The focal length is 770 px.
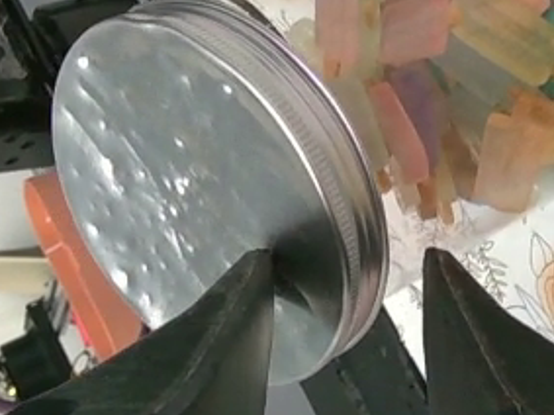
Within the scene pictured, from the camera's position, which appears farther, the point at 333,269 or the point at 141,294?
the point at 141,294

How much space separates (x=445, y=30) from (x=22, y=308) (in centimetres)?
218.8

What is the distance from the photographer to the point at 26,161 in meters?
0.37

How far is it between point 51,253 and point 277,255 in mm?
633

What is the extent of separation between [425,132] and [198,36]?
4.9 cm

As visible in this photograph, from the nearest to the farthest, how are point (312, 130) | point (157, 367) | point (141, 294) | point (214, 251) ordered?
point (157, 367) → point (312, 130) → point (214, 251) → point (141, 294)

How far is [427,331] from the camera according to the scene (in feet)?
0.43

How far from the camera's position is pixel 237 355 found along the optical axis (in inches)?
4.09

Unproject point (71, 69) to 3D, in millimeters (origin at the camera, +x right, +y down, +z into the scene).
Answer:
(-45, -30, 173)

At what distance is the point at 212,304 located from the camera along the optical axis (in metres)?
0.11

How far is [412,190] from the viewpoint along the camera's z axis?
0.503 feet

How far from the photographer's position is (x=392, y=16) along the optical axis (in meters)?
0.16

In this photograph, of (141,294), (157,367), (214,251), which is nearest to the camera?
(157,367)

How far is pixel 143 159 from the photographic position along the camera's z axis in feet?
0.55

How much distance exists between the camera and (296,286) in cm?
14.8

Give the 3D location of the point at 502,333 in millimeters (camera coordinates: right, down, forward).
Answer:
(29, 16, 97)

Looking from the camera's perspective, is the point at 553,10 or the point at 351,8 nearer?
the point at 351,8

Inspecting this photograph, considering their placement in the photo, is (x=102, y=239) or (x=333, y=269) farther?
(x=102, y=239)

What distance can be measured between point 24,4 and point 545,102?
0.943ft

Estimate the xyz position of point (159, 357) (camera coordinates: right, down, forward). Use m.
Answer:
(-0.014, 0.018, 0.094)

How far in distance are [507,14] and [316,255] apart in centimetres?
7.4

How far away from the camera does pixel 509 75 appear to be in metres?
0.16

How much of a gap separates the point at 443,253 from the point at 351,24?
0.167ft
